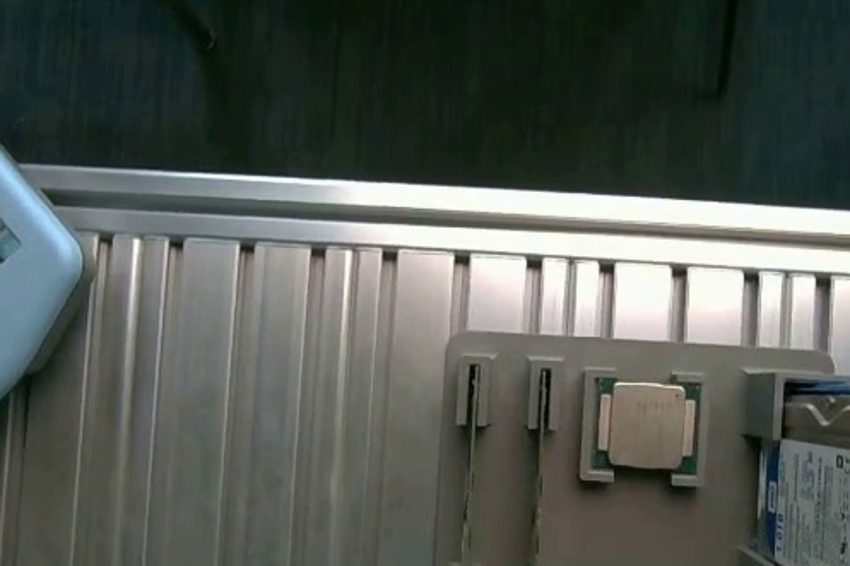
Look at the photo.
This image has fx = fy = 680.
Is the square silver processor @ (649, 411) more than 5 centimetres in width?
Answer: no
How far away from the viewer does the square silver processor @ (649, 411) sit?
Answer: Looks like 34.5 centimetres.
